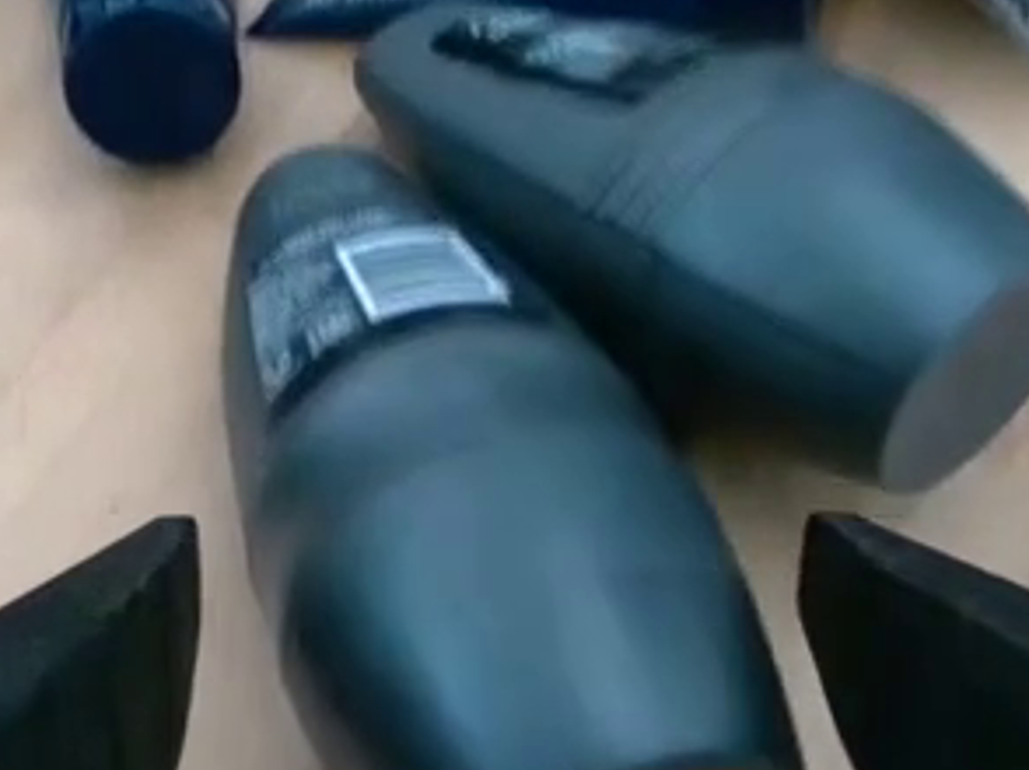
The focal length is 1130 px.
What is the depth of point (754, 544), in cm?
14.1
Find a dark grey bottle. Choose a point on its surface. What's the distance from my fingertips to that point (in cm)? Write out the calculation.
Where the fingertips would meet: at (497, 559), depth ≈ 10.9 cm
Dark grey bottle: at (502, 589), depth ≈ 9.1 cm
Forward = object depth - fingertip depth = 9.1 - 10.9 = -1.8 cm
Right of the fingertips ≈ -0.1 cm
Down from the fingertips ≈ -0.1 cm
Total distance = sqrt(forward^2 + right^2 + down^2) = sqrt((-1.8)^2 + (-0.1)^2 + (-0.1)^2) = 1.8 cm
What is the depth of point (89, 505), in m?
0.153
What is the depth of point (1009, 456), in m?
0.146
